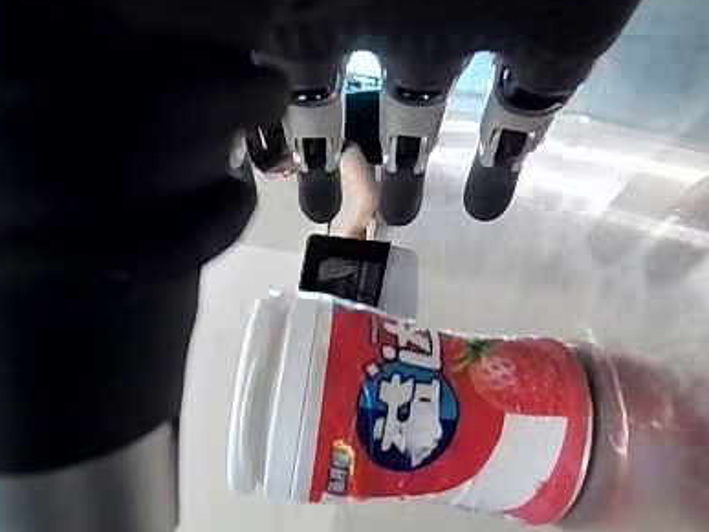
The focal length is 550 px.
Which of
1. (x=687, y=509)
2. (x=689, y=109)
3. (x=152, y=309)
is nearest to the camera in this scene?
(x=152, y=309)

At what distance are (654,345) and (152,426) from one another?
0.509 ft

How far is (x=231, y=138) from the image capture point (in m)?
0.061

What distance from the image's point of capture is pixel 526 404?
16.9 cm

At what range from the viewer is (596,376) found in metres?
0.194

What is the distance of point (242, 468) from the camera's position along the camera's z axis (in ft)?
0.491

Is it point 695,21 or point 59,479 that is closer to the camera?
point 59,479

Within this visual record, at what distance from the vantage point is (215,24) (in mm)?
54

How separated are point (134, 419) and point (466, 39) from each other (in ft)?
0.231

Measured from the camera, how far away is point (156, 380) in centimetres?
6.4

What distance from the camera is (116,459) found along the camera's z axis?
6.3cm

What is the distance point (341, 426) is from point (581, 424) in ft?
0.251

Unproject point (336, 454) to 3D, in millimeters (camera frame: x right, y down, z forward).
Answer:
(-5, 53, 151)

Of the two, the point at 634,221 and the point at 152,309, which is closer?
the point at 152,309

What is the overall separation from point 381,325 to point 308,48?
0.090m

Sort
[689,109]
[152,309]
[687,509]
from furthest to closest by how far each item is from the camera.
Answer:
1. [689,109]
2. [687,509]
3. [152,309]

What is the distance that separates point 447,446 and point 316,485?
0.040 m

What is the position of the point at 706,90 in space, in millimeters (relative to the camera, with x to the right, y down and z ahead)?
(104, -51, 178)

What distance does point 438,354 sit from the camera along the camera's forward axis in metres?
0.170

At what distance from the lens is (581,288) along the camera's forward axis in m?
0.221

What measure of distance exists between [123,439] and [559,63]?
8.8 centimetres

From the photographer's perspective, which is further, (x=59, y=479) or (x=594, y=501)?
(x=594, y=501)

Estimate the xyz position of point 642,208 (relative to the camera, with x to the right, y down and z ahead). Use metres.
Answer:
(0.096, -0.019, 0.196)
